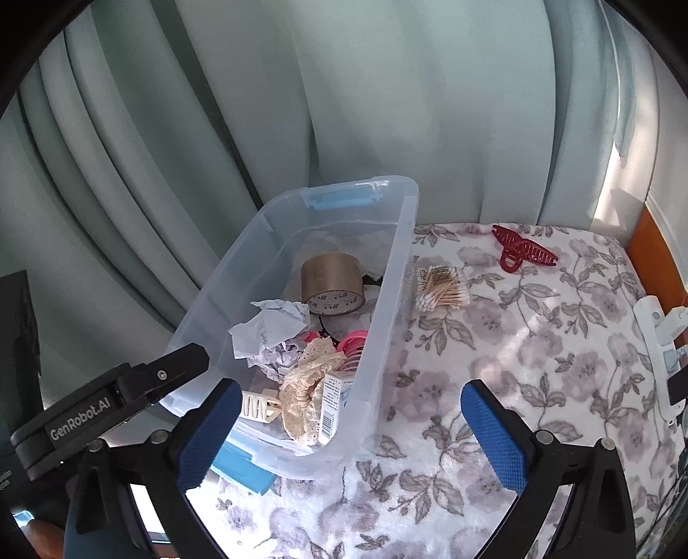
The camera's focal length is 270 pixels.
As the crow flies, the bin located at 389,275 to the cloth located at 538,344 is 23.4 cm.
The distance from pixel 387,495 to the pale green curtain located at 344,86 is 49.2 cm.
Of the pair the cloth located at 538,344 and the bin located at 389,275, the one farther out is the cloth.
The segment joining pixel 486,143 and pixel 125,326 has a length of 49.9 cm.
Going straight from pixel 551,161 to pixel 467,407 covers 39.2 cm.
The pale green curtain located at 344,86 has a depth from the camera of 26.3 cm.
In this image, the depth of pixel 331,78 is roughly 25.5 cm.
